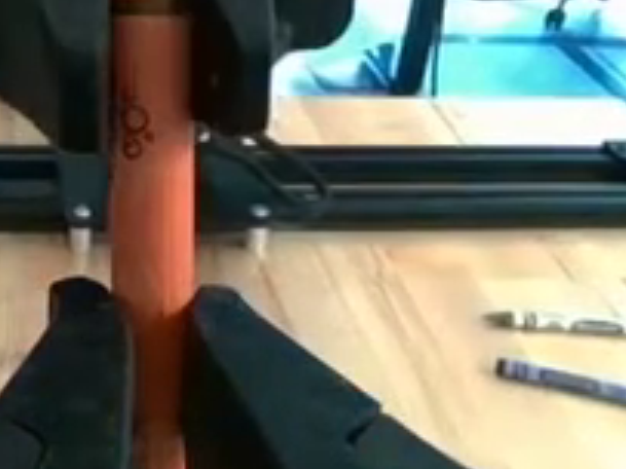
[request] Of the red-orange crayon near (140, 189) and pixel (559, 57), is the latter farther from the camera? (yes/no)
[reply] yes
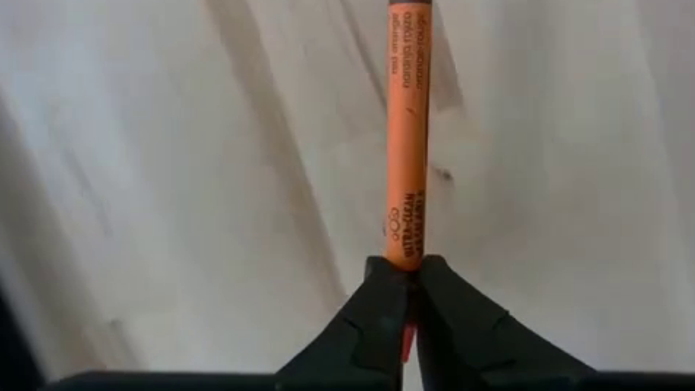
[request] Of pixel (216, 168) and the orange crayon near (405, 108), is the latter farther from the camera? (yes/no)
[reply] no
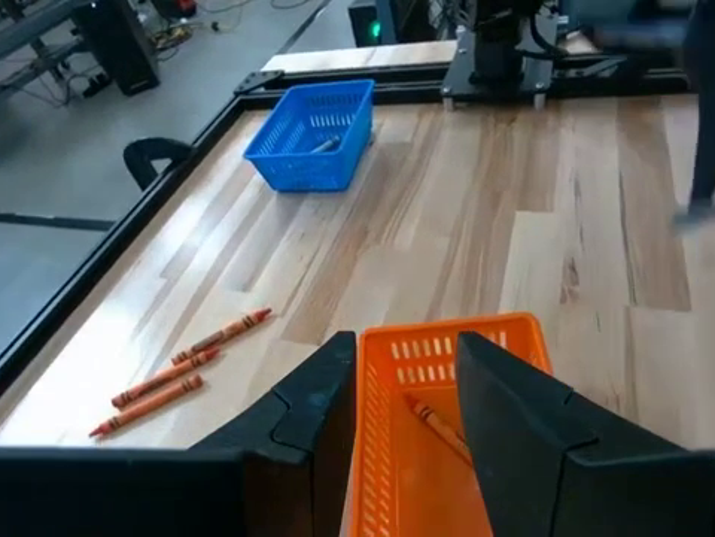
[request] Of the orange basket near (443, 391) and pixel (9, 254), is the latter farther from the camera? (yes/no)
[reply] yes
